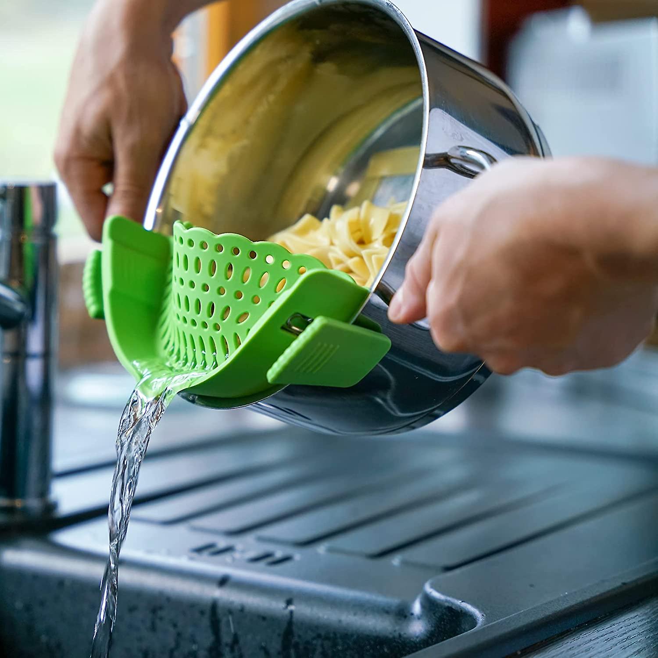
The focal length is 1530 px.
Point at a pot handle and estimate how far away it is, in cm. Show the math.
Pixel: (461, 161)
Opposite edges: (424, 160), (495, 162)
Span in pixels = sqrt((495 - 424)^2 + (162 - 160)^2) = 71 px
Physical span ≈ 3.7 cm
Depth = focal length * physical span / span in pixels = 1530 * 3.7 / 71 = 79.7 cm
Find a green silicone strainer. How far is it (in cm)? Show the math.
Pixel: (226, 314)
Opposite edges: (84, 280), (386, 351)
Span in pixels = sqrt((386 - 84)^2 + (351 - 280)^2) = 310 px
Physical span ≈ 16.1 cm
Depth = focal length * physical span / span in pixels = 1530 * 16.1 / 310 = 79.5 cm
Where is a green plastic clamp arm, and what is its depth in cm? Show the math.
Pixel: (329, 355)
Opposite edges: (268, 370), (389, 341)
Span in pixels = sqrt((389 - 268)^2 + (370 - 341)^2) = 124 px
Physical span ≈ 6.1 cm
Depth = focal length * physical span / span in pixels = 1530 * 6.1 / 124 = 75.3 cm
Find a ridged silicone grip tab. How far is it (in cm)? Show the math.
Pixel: (93, 285)
Opposite edges: (92, 251), (94, 319)
Span in pixels = sqrt((94 - 92)^2 + (319 - 251)^2) = 68 px
Physical span ≈ 4.1 cm
Depth = focal length * physical span / span in pixels = 1530 * 4.1 / 68 = 92.2 cm
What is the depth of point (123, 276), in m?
0.893
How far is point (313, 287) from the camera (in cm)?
73.5
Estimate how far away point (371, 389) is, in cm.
81.6
